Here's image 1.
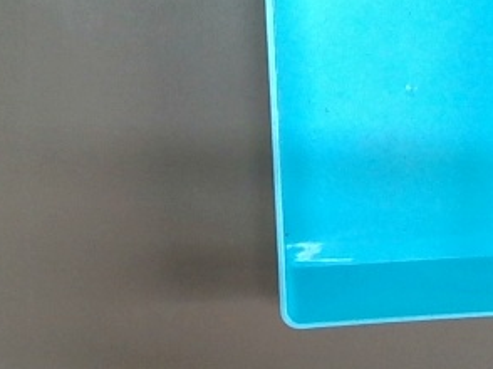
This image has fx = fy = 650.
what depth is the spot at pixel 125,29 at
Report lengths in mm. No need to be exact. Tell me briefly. Its depth is about 522 mm.
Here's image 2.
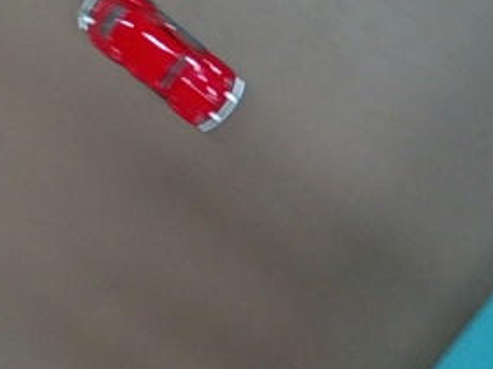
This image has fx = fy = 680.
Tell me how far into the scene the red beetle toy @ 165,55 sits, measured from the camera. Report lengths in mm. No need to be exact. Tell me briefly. The red beetle toy @ 165,55 sits about 433 mm away.
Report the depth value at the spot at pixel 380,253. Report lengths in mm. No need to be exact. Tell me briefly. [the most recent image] About 483 mm from the camera.
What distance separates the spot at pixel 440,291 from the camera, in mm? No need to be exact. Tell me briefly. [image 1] It's 519 mm away.
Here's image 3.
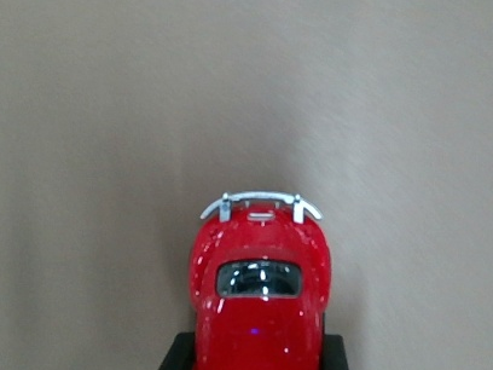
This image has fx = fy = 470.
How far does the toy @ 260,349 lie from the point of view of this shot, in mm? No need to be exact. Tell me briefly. 126 mm, roughly.
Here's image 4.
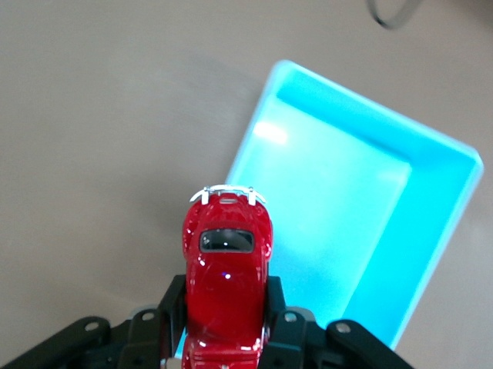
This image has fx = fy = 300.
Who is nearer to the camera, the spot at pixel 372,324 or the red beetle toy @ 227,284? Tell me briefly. I'd say the red beetle toy @ 227,284.
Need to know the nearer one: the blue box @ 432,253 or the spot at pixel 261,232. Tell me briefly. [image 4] The spot at pixel 261,232.
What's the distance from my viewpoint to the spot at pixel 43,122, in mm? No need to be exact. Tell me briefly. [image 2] Approximately 478 mm.
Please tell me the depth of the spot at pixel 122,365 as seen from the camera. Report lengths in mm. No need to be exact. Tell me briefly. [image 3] Close to 168 mm.
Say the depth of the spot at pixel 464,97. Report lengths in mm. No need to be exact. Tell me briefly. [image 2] It's roughly 458 mm from the lens.
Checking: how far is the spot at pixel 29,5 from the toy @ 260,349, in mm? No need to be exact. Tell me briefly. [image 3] About 137 mm.
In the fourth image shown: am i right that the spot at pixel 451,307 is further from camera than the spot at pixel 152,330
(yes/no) yes
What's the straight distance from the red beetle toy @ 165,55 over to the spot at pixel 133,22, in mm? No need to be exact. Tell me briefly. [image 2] My estimate is 29 mm.
